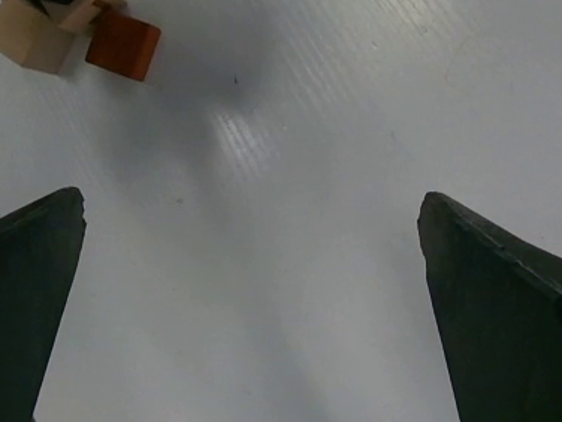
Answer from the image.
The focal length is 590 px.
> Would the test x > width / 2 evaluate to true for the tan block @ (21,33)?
no
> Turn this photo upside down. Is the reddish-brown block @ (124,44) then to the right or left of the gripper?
right
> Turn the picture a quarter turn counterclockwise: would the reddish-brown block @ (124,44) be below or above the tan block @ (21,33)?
above
